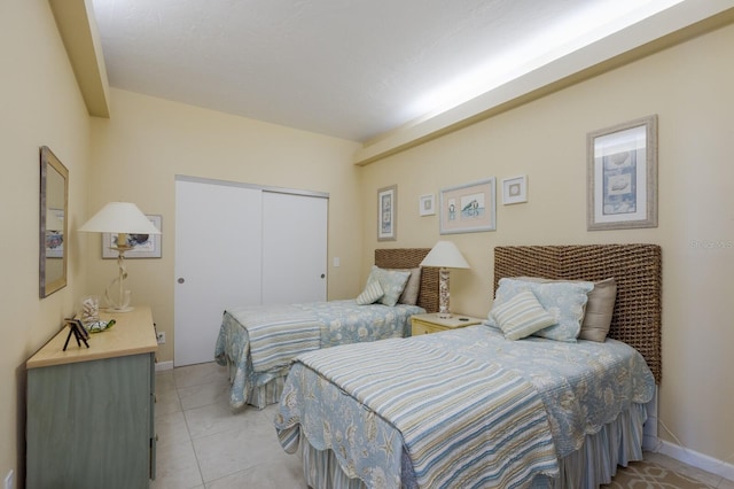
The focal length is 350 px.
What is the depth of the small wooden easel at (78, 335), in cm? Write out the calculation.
Opposite edges: (65, 318), (65, 350)
Actual span ~ 14.6 cm
Span in pixels = 350 - 318 = 32 px
Distance from the camera = focal length * actual span / span in pixels = 350 * 14.6 / 32 = 159.7 cm
